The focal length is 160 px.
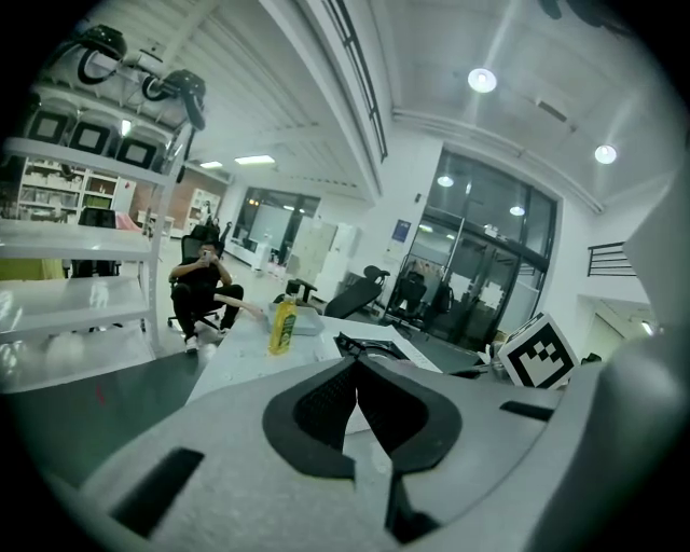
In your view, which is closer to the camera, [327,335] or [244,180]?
[327,335]

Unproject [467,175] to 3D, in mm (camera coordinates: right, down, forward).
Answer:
(2817, -2498, 3112)

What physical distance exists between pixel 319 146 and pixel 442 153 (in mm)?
3125

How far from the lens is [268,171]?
12.732 feet

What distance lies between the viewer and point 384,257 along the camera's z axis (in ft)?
11.18

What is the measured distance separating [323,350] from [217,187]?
6684 mm

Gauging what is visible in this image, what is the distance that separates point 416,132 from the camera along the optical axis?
10.319 ft

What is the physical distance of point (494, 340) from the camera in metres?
2.84

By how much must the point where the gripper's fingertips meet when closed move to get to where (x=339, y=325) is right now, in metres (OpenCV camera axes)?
(-0.064, 0.157, 0.588)

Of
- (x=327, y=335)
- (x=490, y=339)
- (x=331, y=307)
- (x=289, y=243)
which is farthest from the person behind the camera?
(x=289, y=243)

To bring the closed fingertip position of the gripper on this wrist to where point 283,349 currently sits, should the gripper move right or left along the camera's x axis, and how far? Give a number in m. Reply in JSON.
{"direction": "left", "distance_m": 0.193}

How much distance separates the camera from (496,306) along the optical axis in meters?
2.97

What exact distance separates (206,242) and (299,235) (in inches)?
85.70

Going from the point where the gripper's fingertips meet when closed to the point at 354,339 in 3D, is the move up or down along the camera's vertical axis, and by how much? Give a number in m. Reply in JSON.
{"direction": "down", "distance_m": 0.131}

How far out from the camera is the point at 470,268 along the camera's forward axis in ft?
10.30

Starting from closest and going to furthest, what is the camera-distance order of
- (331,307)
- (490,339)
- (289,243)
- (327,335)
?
1. (327,335)
2. (331,307)
3. (490,339)
4. (289,243)

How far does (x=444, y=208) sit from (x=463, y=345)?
3.16 m

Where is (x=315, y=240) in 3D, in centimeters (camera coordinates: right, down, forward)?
(-78.1, -78.1, 341.1)

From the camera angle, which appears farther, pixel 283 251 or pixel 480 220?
pixel 283 251

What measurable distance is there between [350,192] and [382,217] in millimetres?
965

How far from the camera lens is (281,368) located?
353 millimetres

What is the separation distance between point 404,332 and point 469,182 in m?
3.81

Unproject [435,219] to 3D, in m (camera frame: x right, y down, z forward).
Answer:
(1.850, -1.291, 3.301)

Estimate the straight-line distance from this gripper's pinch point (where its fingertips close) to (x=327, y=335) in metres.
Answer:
0.35

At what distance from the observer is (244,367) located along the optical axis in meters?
0.30

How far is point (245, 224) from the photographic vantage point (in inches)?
185.98
